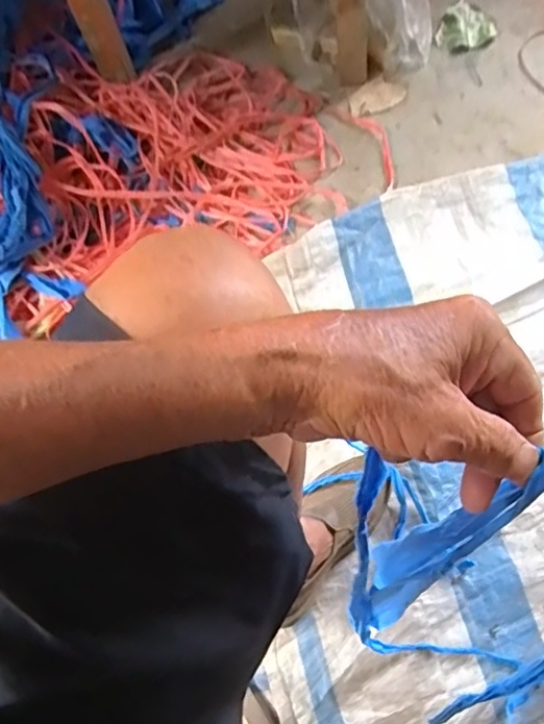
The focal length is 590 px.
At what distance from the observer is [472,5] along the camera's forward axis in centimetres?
129.9

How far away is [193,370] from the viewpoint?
0.235 meters

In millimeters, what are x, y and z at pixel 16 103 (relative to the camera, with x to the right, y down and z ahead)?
(-394, -365, 1191)

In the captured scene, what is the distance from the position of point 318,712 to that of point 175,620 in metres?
0.443

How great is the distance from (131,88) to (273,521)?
104.2 cm

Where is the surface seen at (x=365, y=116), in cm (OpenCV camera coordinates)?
(17.8, -38.7, 119.9)

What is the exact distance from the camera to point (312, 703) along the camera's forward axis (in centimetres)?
65.0

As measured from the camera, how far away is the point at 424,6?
1256 mm

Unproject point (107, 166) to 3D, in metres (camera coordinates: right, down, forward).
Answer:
(-0.258, -0.281, 1.177)

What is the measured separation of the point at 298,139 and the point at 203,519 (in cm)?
97.4

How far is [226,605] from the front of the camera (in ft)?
1.124

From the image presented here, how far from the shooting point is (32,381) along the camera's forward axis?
23.4cm

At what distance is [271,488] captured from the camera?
0.363 meters

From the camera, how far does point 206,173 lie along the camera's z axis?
1.173 meters

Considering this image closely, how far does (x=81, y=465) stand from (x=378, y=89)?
111.0cm

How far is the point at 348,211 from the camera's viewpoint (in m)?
1.066

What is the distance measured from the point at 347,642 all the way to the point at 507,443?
549 millimetres
